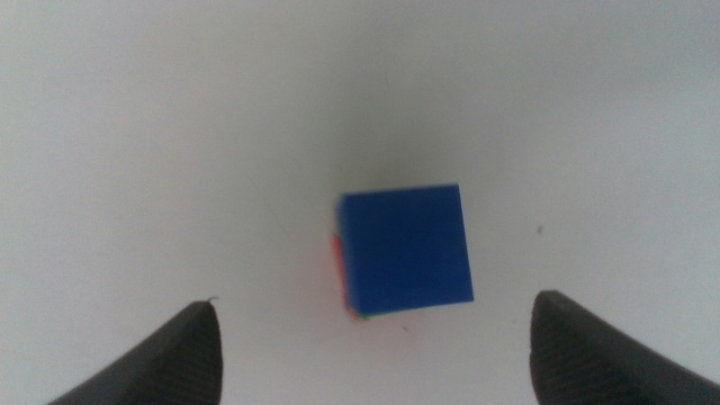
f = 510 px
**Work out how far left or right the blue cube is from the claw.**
Right: 1.3 cm

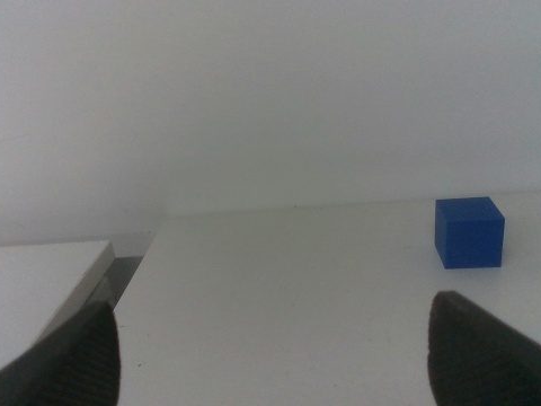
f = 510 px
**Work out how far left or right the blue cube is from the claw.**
Right: 19.0 cm

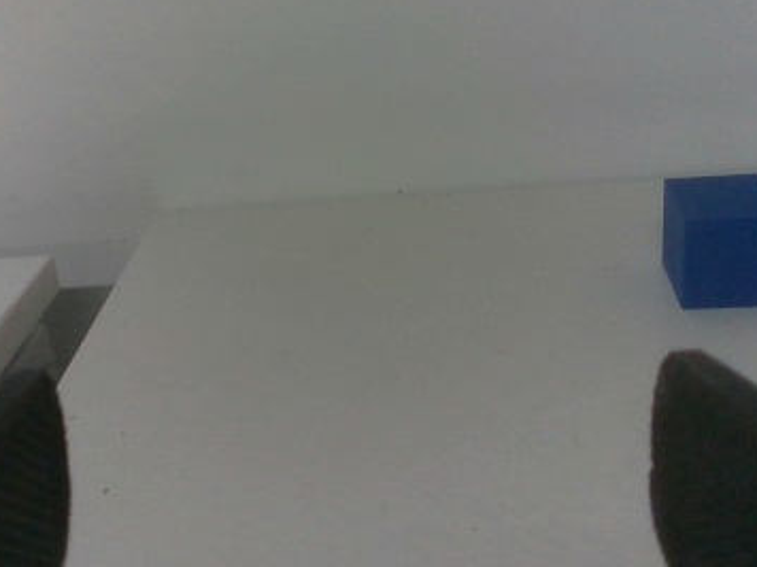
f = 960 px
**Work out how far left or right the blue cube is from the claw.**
Right: 19.0 cm

